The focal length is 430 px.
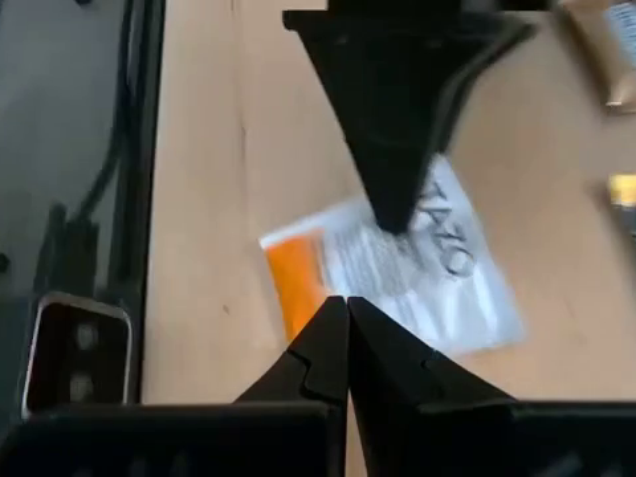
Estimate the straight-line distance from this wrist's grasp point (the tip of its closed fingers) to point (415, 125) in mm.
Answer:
59

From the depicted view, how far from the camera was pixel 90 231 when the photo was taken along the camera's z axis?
7.28 inches

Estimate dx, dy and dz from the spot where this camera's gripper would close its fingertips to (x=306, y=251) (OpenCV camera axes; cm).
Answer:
(-1.3, -1.4, 6.7)

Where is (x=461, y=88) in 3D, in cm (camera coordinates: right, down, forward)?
(4.2, -4.4, 12.7)

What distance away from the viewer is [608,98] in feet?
0.554

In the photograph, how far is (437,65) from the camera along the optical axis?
0.114 m

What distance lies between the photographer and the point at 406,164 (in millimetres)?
137

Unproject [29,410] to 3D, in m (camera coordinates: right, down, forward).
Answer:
(-0.090, 0.054, 0.131)

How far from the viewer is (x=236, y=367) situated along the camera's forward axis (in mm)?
171

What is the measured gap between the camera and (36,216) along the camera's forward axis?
145.5 centimetres

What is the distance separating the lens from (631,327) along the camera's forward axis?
140mm

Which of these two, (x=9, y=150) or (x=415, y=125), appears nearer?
(x=415, y=125)

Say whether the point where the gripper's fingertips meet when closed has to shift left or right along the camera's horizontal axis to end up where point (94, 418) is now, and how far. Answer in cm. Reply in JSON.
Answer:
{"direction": "left", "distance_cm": 2.6}

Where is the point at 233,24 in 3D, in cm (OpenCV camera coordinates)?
(-4.8, -12.3, 24.3)

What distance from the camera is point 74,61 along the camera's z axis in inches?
67.37

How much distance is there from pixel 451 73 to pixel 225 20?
181 mm

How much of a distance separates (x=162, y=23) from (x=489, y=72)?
0.646 feet

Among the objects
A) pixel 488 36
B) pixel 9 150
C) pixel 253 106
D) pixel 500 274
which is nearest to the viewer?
pixel 488 36

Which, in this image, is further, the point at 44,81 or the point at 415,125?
the point at 44,81

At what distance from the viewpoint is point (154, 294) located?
0.633 ft

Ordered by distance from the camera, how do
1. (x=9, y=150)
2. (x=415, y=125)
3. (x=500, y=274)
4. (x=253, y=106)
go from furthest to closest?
(x=9, y=150)
(x=253, y=106)
(x=500, y=274)
(x=415, y=125)

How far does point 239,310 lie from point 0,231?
5.572ft

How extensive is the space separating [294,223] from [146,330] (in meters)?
0.081

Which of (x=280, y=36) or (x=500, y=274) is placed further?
(x=280, y=36)

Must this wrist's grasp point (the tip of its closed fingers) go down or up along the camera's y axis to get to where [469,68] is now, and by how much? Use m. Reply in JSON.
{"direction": "up", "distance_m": 0.064}

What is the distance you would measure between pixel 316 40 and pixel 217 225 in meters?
0.101
